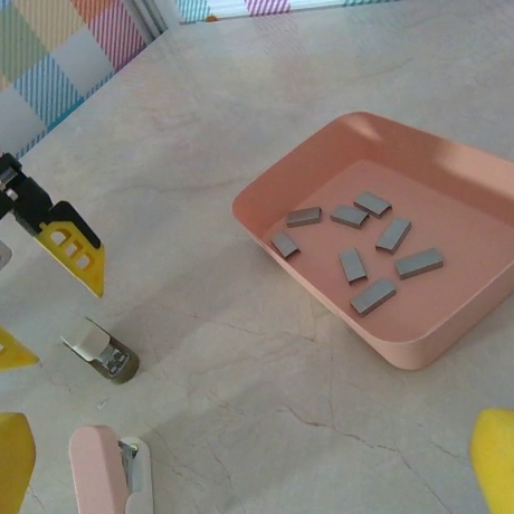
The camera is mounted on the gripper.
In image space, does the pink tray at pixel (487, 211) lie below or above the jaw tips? above
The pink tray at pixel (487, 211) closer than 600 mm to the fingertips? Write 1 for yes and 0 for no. 1
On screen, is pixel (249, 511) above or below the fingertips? below
